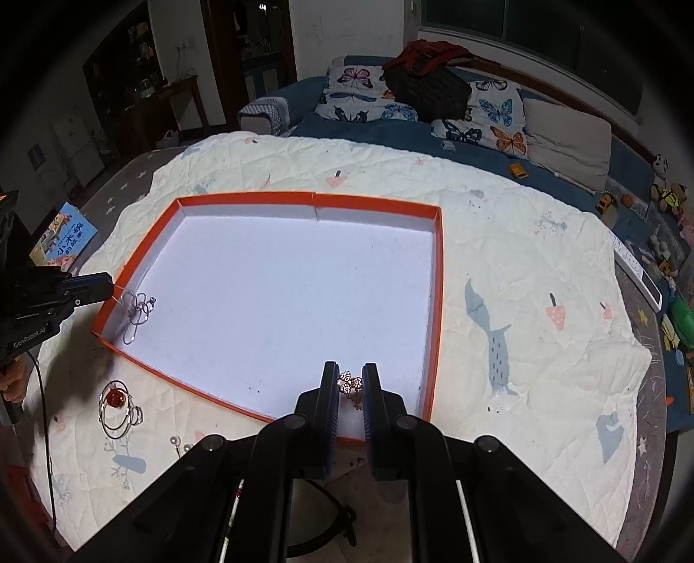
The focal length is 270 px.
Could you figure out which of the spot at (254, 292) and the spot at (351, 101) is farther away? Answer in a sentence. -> It would be the spot at (351, 101).
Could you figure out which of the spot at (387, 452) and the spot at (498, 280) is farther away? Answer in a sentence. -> It would be the spot at (498, 280).
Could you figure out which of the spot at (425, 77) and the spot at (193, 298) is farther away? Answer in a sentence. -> It would be the spot at (425, 77).
